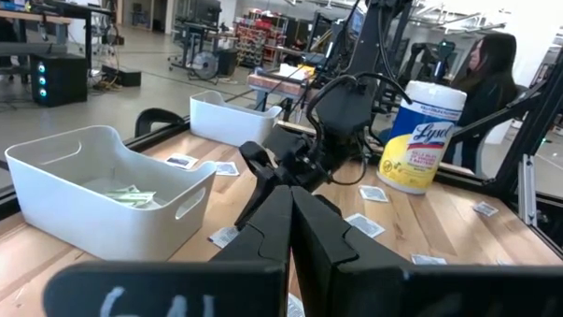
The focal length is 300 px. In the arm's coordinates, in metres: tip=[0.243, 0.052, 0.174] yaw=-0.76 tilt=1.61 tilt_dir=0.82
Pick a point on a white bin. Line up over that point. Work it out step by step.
White bin: pixel (72, 165)
Going straight down, the gripper lands: below the picture
Gap right in the picture: about -0.241 m
Gap up in the picture: about 0.267 m
Picture right, in the arm's axes = (cos(yaw), sin(yaw)) = (cos(-0.76), sin(-0.76)) = (0.725, -0.689)
Picture up, in the arm's axes = (-sin(yaw), cos(yaw)) = (0.689, 0.725)
Move = gap right * picture right + gap up * picture up = -0.241 * (0.725, -0.689) + 0.267 * (0.689, 0.725) = (0.009, 0.360) m
Goal = tip + move = (0.243, 0.052) + (0.009, 0.360) = (0.252, 0.412) m
Distance to move = sqrt(0.009^2 + 0.360^2) = 0.360 m
Lined up to begin with (within 0.02 m)? 0.360 >= 0.02, so no
